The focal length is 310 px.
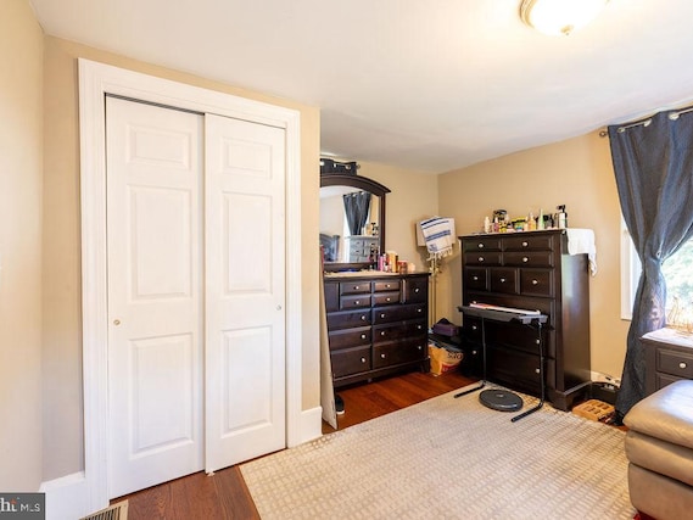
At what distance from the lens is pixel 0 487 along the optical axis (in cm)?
108

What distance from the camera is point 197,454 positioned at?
186 centimetres

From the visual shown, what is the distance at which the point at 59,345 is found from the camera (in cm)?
153

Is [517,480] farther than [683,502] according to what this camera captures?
Yes

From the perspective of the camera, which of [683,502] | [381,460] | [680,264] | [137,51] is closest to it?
[683,502]

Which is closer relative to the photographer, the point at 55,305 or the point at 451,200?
the point at 55,305

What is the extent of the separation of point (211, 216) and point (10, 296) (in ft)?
2.94

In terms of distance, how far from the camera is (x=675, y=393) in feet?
5.24

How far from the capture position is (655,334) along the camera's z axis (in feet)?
6.82

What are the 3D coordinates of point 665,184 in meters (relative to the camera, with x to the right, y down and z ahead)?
(2.23, -0.53, 2.17)

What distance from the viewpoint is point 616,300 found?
2.58 metres

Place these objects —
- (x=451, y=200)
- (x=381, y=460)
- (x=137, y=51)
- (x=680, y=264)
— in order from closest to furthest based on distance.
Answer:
(x=137, y=51) → (x=381, y=460) → (x=680, y=264) → (x=451, y=200)

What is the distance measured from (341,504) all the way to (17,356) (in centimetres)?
156

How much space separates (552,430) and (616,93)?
92.1 inches

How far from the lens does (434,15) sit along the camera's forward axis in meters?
1.39

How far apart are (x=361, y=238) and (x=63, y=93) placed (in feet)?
8.39

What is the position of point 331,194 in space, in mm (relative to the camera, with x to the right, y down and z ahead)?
(-149, -690, 3299)

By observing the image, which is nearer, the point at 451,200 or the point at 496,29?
the point at 496,29

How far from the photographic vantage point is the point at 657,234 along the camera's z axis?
221cm

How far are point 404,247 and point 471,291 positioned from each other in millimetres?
1053

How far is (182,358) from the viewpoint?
5.94 feet

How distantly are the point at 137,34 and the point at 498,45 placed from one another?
177 cm

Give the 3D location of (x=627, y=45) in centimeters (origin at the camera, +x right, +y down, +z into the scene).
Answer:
(143, -109, 157)
